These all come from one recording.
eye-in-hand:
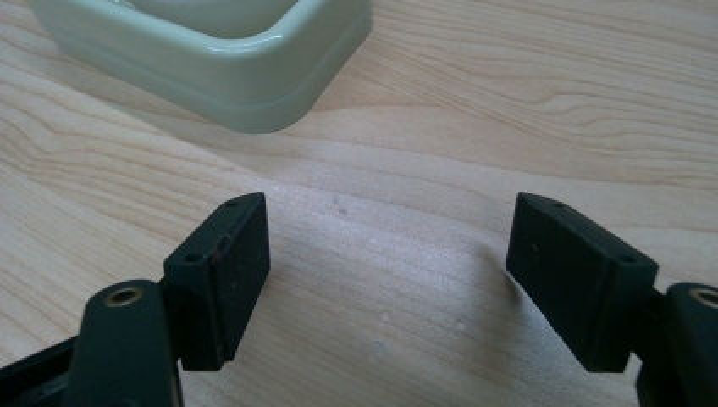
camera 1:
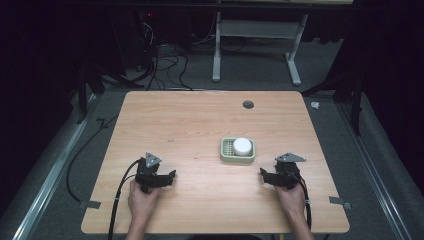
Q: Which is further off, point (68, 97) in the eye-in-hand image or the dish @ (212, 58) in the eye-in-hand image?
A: Point (68, 97) in the eye-in-hand image.
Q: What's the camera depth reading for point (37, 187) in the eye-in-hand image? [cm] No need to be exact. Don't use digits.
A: Twelve centimetres.
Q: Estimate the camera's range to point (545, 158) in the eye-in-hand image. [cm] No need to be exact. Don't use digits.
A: Twelve centimetres.
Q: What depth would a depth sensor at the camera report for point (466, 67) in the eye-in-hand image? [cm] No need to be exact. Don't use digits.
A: Fifteen centimetres.
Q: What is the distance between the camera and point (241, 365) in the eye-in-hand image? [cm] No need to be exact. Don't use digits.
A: Nine centimetres.
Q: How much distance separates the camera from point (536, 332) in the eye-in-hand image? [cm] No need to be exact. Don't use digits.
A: Ten centimetres.
